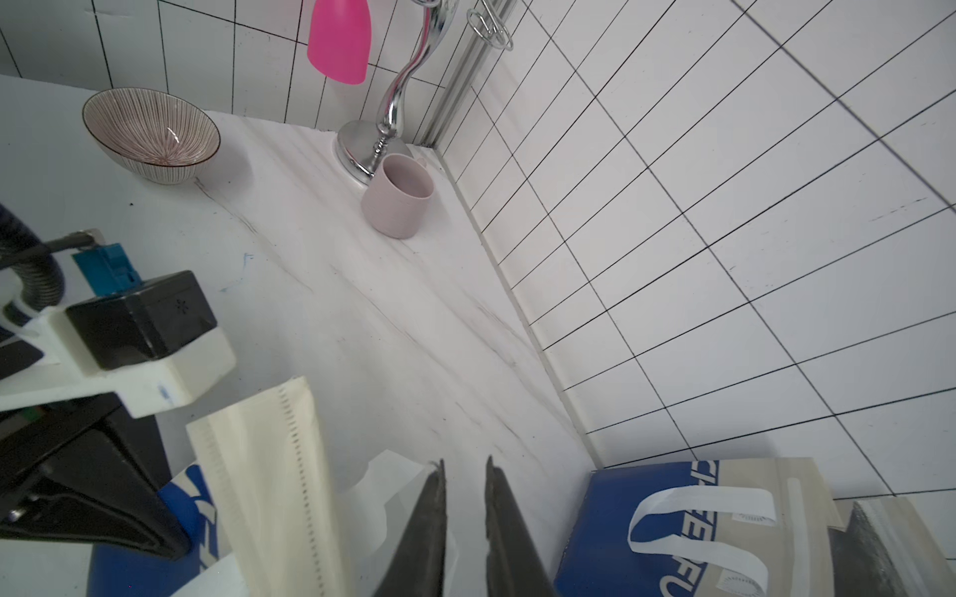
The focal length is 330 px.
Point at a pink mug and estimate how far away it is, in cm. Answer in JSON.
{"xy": [403, 193], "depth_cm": 50.4}
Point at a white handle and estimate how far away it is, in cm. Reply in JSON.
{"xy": [705, 498], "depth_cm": 35.4}
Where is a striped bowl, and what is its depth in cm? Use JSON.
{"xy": [157, 135], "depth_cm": 40.9}
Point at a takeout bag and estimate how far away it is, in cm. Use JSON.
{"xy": [705, 527], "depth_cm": 33.5}
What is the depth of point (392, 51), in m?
0.60
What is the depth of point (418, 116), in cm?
72.5
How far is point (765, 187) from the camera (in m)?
0.38
